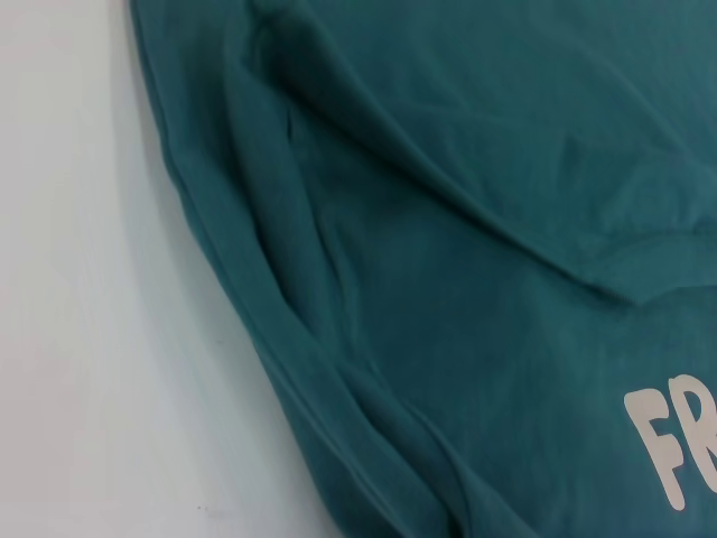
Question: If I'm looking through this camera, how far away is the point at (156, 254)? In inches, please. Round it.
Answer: about 8 inches

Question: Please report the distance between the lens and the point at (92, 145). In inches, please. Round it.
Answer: about 8 inches

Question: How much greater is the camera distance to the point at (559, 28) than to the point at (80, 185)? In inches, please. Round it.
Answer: about 7 inches

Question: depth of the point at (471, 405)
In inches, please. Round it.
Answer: about 9 inches

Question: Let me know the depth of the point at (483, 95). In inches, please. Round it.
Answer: about 12 inches

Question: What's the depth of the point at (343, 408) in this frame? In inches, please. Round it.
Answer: about 8 inches

